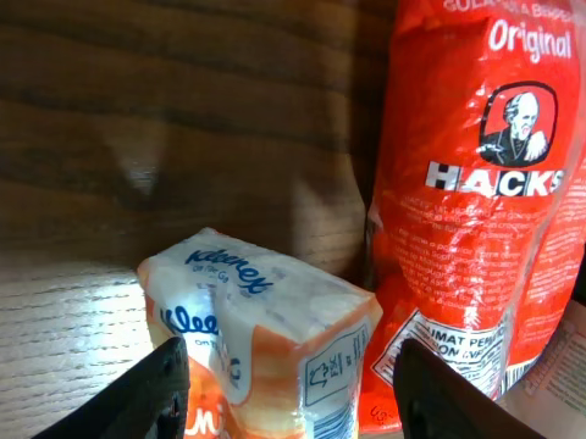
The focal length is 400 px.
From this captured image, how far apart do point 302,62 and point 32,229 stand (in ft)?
0.252

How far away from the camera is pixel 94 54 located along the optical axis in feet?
0.274

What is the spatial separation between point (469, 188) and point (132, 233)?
3.17 inches

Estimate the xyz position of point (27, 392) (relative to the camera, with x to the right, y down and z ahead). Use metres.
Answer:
(-0.072, 0.047, 0.106)

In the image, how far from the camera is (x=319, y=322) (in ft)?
0.233

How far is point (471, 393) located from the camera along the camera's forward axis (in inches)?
2.63

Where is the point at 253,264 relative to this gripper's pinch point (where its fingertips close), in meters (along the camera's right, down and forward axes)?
(-0.007, -0.024, -0.009)

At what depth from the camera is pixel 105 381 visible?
114mm

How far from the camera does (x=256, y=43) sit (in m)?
0.095

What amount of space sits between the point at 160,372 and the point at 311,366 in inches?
1.27

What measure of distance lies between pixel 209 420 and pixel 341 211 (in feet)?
0.223

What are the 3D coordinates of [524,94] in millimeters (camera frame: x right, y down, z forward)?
(45, -24, 77)

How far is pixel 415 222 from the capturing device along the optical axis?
0.092m

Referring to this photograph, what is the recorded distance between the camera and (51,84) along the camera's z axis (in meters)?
0.083

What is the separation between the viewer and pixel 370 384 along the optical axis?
110 millimetres

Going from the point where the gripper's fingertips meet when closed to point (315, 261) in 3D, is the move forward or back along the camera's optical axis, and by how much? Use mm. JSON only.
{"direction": "forward", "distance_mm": 30}

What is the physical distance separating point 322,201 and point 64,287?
0.073 metres

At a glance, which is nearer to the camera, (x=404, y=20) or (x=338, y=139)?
(x=404, y=20)

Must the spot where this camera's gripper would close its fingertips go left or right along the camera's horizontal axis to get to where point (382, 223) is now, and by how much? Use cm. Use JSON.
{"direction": "right", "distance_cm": 2.5}

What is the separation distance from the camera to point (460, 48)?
0.076 meters

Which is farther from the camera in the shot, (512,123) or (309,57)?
(309,57)

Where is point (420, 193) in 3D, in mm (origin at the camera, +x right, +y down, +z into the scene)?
(28, -6, 89)

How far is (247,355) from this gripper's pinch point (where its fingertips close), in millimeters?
25
